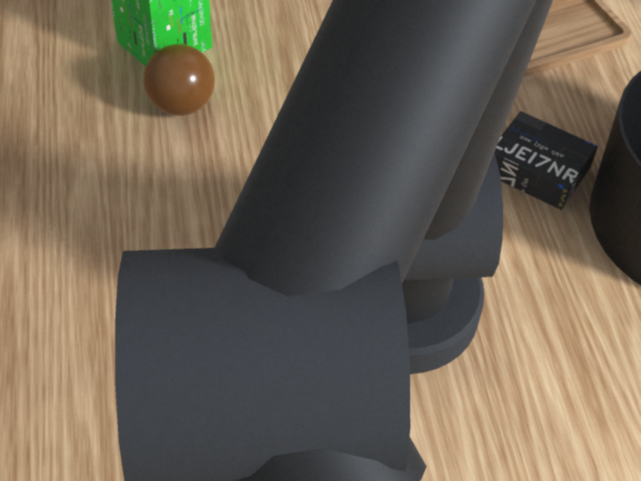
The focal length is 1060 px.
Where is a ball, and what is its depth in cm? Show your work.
Location: (179, 79)
Endpoints: (143, 79), (214, 79)
Size in pixels = 214 - 143 = 71 px
True size ≈ 6.5 cm
Depth = focal length * true size / size in pixels = 1060 * 6.5 / 71 = 97.0 cm
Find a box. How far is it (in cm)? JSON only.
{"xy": [542, 159], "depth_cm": 95.4}
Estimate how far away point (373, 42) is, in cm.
40.9
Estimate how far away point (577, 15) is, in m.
1.126
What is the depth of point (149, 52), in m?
1.032
